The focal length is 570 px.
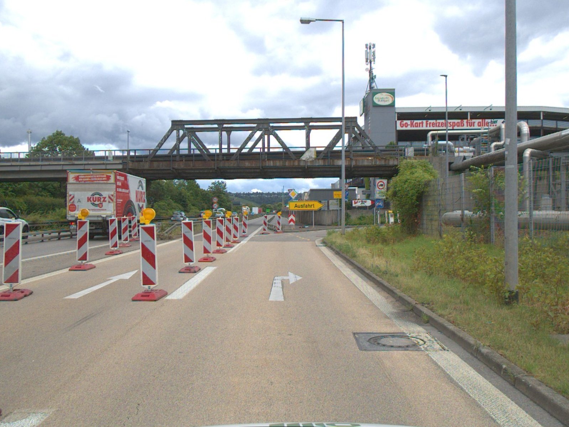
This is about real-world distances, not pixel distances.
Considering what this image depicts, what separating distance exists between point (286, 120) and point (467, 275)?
55.7 meters

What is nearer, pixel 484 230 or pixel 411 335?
pixel 411 335

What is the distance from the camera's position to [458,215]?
21.9 metres

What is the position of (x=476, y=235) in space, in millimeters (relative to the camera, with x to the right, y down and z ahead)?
(5855, 651, 17519)

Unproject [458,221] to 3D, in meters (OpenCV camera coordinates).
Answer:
(6.62, 0.30, 21.82)

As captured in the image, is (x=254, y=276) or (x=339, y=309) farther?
(x=254, y=276)

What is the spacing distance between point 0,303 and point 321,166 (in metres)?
55.8

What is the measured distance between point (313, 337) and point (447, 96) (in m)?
42.6

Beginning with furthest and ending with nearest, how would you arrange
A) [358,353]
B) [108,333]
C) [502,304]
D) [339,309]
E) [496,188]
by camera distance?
[496,188] → [339,309] → [502,304] → [108,333] → [358,353]

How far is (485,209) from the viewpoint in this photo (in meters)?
19.6

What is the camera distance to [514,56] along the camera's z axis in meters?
8.63

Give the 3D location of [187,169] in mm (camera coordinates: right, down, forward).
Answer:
(-11072, -4796, 65720)

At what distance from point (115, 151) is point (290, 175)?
65.0 ft

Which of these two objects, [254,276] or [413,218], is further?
[413,218]

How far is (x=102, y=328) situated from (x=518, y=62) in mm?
6986

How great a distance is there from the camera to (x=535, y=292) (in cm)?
931

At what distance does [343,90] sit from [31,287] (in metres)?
21.9

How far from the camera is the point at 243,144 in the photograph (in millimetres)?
66058

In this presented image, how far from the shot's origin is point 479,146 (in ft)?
203

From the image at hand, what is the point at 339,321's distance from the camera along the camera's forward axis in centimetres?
829

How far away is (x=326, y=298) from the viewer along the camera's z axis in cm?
1044

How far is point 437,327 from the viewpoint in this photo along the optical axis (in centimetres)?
778

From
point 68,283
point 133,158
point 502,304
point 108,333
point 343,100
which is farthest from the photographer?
point 133,158
